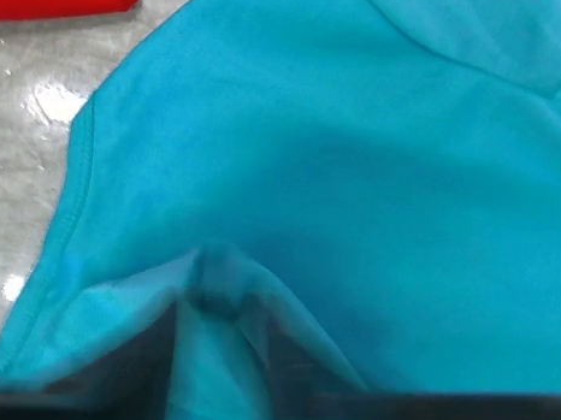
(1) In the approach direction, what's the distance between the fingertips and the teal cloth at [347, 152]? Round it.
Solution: Approximately 12 centimeters.
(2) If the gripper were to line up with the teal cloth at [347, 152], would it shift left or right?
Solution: Right.
